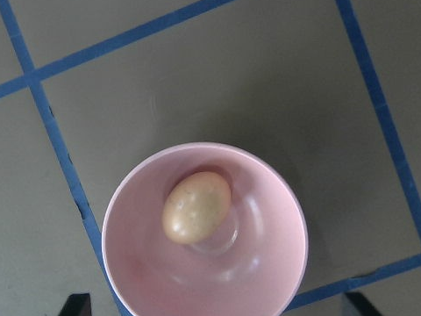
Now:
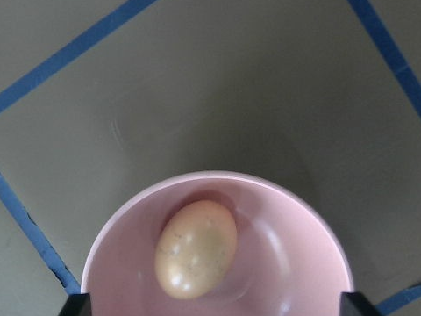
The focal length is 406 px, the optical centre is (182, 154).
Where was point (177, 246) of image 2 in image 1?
[184, 200]
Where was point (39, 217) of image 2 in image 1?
[76, 158]
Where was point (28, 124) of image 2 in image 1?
[86, 84]
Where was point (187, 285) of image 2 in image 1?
[183, 232]
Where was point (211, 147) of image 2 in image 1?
[224, 133]
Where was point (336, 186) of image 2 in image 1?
[313, 185]
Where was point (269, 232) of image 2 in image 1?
[255, 207]
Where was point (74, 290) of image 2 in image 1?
[90, 223]
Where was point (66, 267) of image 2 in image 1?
[88, 203]
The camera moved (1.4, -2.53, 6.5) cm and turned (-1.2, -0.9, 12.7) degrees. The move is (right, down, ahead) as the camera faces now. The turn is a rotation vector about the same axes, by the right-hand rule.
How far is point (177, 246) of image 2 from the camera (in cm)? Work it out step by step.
In image 1: (184, 200)
Lens distortion: small
Corrected for the turn = (184, 200) rotated by (1.2, 0.9, -12.7) degrees = (199, 189)
Parallax in y = 189 − 246 = -57 px
Pixels from centre = 189 − 154 = 35 px
Depth = (focal length × move down − pixels from centre × move ahead) / parallax = (406 × (-2.53) − 35 × 6.5) / (-57) = (-1027.18 − 227.5) / (-57) = -1254.68 / (-57) = 22.0 cm
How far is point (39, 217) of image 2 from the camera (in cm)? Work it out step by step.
In image 1: (76, 158)
Lens distortion: small
Corrected for the turn = (76, 158) rotated by (1.2, 0.9, -12.7) degrees = (85, 172)
Parallax in x = 85 − 39 = 46 px
Pixels from centre = 85 − 182 = -97 px
Depth = (focal length × move right − pixels from centre × move ahead) / parallax = (406 × 1.4 − (-97) × 6.5) / 46 = (568.4 − (-630.5)) / 46 = 1198.9 / 46 = 26.1 cm
